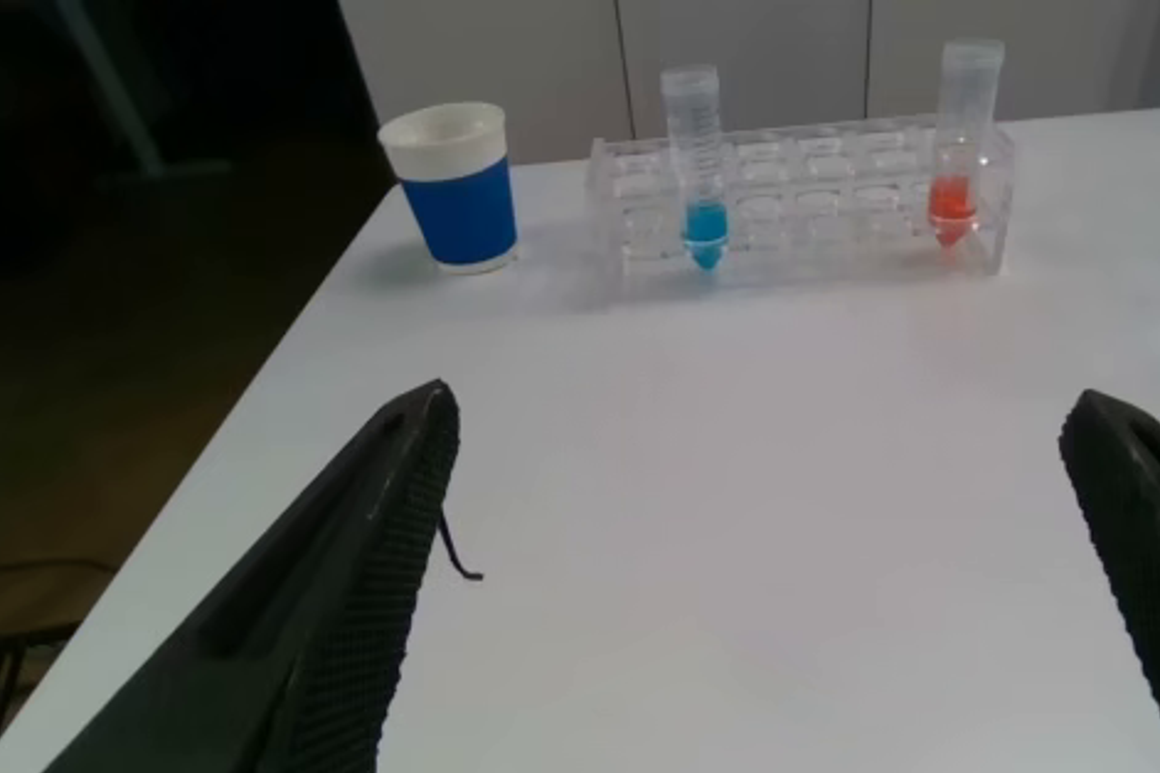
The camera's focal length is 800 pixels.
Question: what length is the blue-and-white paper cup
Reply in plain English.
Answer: Best guess, 105 millimetres.

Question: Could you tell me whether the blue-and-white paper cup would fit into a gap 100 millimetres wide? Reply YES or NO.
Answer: YES

